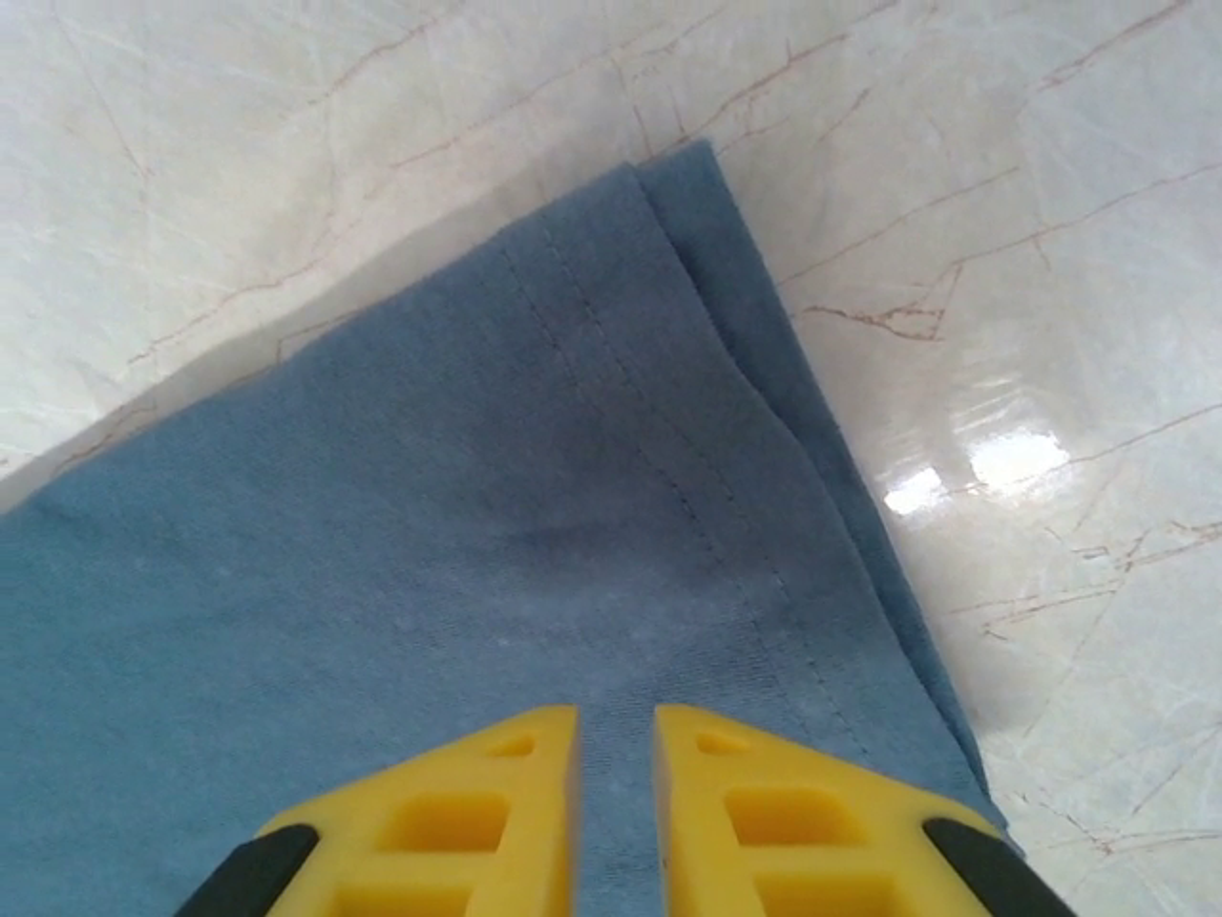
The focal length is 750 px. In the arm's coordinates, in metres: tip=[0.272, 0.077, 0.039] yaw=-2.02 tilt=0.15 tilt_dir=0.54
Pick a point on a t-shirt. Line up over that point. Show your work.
T-shirt: at (478, 516)
Going straight down, the gripper lands at: (634, 617)
Offset right in the image ≈ -0.024 m
Offset up in the image ≈ 0.017 m
Image right, in the arm's axes = (cos(yaw), sin(yaw)) = (cos(-2.02), sin(-2.02)) = (-0.434, -0.901)
Image up, in the arm's axes = (-sin(yaw), cos(yaw)) = (0.901, -0.434)
Move = offset right × image right + offset up × image up = -0.024 × (-0.434, -0.901) + 0.017 × (0.901, -0.434) = (0.026, 0.014) m
New position = tip + move = (0.272, 0.077) + (0.026, 0.014) = (0.298, 0.091) m
Distance to move = √(0.026² + 0.014²) = 0.030 m
Already lined up (within 0.02 m)? 0.030 ≥ 0.02, so no
